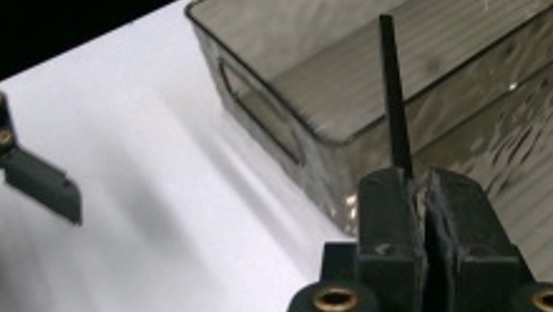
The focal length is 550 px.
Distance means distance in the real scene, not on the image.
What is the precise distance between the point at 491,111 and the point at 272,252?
0.14 m

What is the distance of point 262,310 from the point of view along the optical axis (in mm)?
278

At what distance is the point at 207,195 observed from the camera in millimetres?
340

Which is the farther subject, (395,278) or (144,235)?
(144,235)

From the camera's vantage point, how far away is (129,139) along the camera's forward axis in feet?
1.28

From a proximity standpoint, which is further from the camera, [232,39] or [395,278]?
[232,39]

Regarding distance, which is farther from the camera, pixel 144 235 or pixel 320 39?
pixel 320 39

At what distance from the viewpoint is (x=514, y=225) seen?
0.27 metres

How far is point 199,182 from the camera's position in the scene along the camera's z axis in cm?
34.9

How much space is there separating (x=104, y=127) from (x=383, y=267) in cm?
36.1

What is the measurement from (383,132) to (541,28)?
0.358 feet

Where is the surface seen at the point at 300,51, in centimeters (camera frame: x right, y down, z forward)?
(1.8, -7.5, 39.8)

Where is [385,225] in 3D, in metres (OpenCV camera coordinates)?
(0.016, 0.010, 0.080)

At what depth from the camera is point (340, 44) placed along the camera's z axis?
406 mm

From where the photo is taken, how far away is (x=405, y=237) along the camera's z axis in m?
0.08

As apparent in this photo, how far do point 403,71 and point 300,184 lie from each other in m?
0.12

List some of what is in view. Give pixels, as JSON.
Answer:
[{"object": "thin black chopstick", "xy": [393, 101]}]

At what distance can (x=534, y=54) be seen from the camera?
279mm
